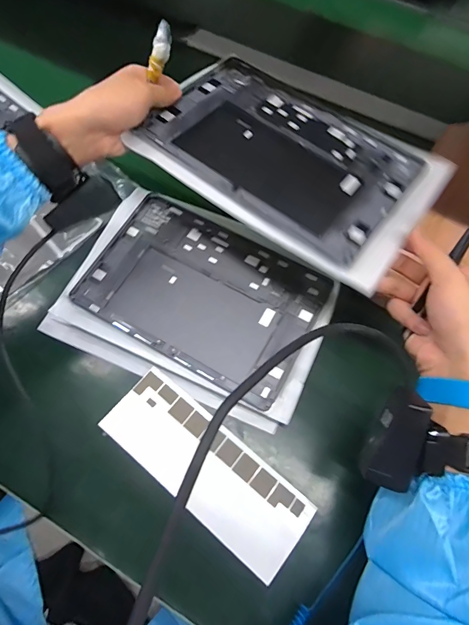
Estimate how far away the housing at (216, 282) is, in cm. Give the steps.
Edges: (112, 239), (292, 341)
Physical span: about 23.6 cm
Span in the image = sqrt((292 - 112)^2 + (341 - 239)^2) = 207 px
Focal length: about 370 px
Distance = focal length * physical span / span in the image = 370 * 23.6 / 207 = 42.2 cm
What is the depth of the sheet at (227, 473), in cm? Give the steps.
Edges: (127, 392), (293, 548)
Physical span: about 22.8 cm
Span in the image = sqrt((293 - 127)^2 + (548 - 392)^2) = 228 px
Distance = focal length * physical span / span in the image = 370 * 22.8 / 228 = 37.0 cm
